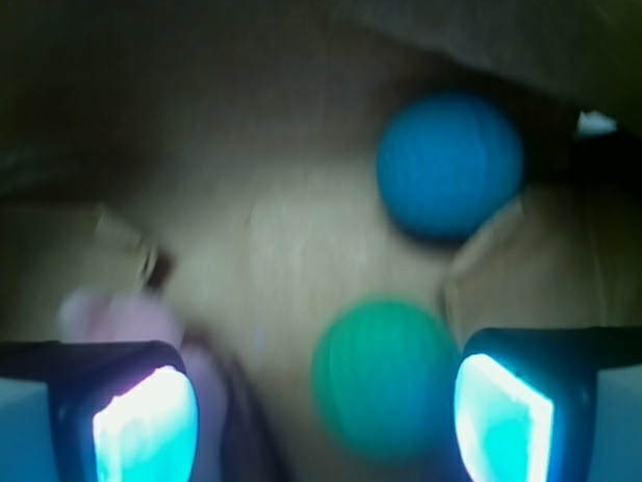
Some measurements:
**Question:** Who's closer to the camera, the blue ball at (450, 165) or pixel (385, 254)?
(a) pixel (385, 254) (b) the blue ball at (450, 165)
**Answer:** b

**Question:** depth of the green ball at (385, 377)
(a) 0.148m (b) 0.555m (c) 0.076m (d) 0.287m
**Answer:** c

**Question:** Find out if pixel (253, 471) is farther than 0.2m from the camera
(a) No (b) Yes
**Answer:** a

**Question:** Could you estimate how far pixel (275, 256) is from the camera?
(a) 0.407m (b) 0.221m (c) 0.065m (d) 0.120m
**Answer:** d

